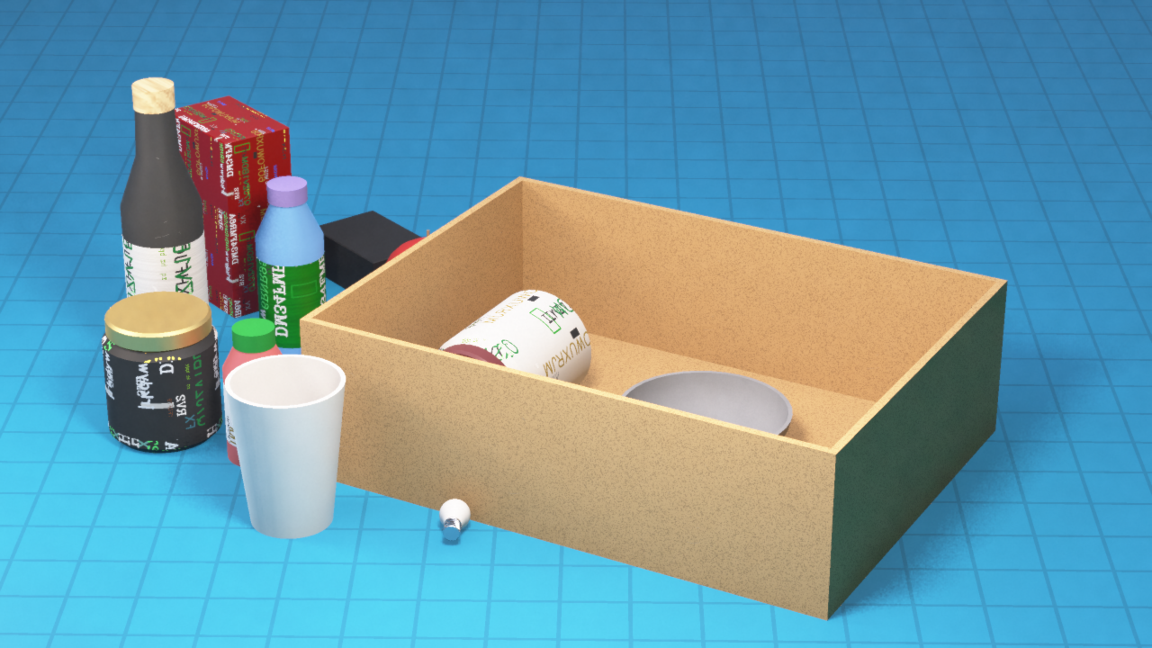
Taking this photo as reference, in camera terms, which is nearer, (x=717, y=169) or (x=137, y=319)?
(x=137, y=319)

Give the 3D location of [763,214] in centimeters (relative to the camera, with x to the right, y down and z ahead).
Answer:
(16.3, -9.5, 226.0)

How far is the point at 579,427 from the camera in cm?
169.7

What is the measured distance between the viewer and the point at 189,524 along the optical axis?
1.767m

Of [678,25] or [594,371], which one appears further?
[678,25]

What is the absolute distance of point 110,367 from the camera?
6.040 ft

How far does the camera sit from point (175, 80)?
8.412 ft

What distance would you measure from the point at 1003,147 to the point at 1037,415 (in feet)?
1.789

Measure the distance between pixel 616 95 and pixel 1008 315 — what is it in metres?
0.588

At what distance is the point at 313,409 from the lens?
1.702 m

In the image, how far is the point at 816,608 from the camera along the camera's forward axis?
65.25 inches

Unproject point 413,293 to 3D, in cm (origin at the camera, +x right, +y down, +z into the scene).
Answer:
(-11.9, -2.2, 190.0)

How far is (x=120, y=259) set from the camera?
2.168 m

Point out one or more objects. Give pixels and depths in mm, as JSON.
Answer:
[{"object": "cup", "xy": [288, 440], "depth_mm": 1707}, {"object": "bottle", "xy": [161, 202], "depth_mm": 1892}]

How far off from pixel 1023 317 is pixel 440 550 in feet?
1.904

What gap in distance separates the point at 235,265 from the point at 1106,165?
2.700 ft

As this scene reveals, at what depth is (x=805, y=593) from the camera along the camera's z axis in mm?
1657

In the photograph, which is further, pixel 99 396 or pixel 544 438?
pixel 99 396
